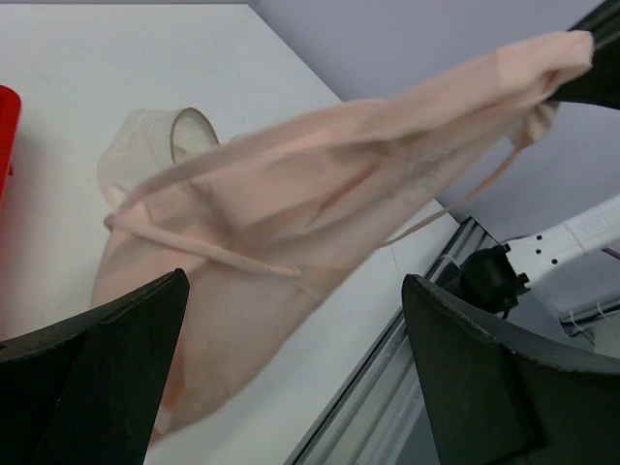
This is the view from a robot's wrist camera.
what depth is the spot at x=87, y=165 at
about 0.458 metres
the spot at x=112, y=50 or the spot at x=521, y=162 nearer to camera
the spot at x=112, y=50
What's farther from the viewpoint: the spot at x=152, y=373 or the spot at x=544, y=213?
the spot at x=544, y=213
